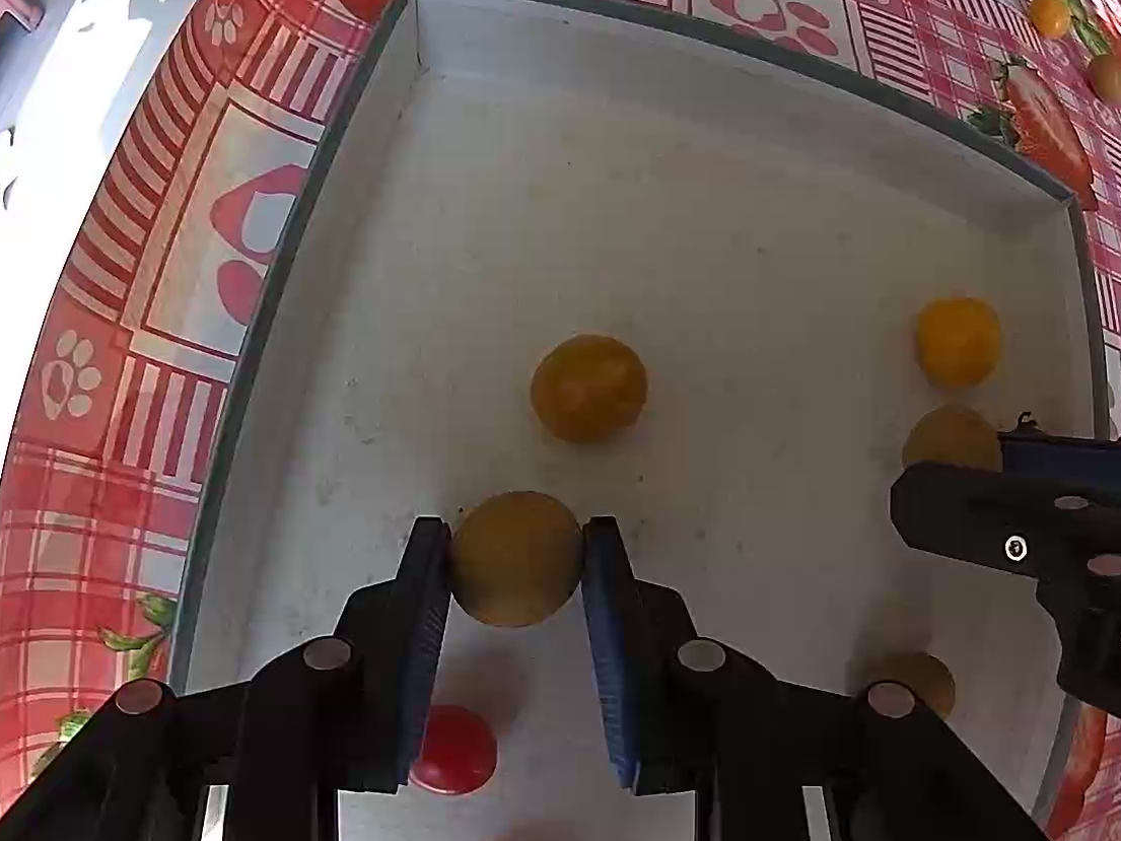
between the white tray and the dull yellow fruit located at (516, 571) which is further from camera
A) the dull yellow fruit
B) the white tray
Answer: B
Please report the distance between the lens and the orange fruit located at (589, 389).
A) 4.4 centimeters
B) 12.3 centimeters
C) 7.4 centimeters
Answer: B
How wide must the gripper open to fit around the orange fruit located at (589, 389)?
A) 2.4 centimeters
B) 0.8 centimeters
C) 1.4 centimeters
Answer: A
